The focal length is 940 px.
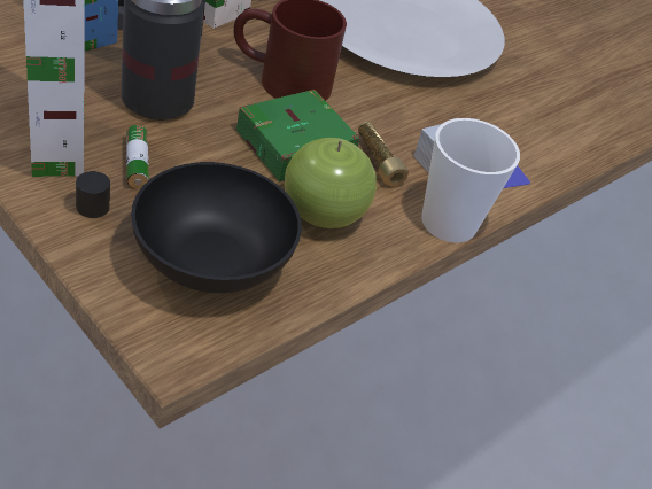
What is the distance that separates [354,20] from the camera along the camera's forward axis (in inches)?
41.67

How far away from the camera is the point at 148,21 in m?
0.798

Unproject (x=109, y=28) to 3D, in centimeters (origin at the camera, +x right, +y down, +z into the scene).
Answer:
(-21.2, -21.2, 93.2)

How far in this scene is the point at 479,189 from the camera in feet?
2.547

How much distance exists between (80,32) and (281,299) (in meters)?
0.252

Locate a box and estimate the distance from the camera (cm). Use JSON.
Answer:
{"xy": [54, 51], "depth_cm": 71.3}

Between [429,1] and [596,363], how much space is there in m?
1.153

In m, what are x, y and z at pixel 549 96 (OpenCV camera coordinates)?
(0.247, -0.163, 1.029)

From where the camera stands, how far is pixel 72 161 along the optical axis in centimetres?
79.2

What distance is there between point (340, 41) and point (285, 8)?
2.68 inches

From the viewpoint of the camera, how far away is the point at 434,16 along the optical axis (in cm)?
109.7

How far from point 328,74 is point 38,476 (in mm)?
1011

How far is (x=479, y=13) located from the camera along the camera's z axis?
1097 mm

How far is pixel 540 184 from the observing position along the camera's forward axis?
914 mm

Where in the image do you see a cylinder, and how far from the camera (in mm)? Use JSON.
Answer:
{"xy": [92, 194], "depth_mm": 755}

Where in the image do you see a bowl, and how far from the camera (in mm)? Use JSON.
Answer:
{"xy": [215, 226], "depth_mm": 786}

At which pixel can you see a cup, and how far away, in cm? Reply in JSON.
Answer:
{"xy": [462, 186], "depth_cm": 77.6}

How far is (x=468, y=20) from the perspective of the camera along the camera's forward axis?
1092 millimetres
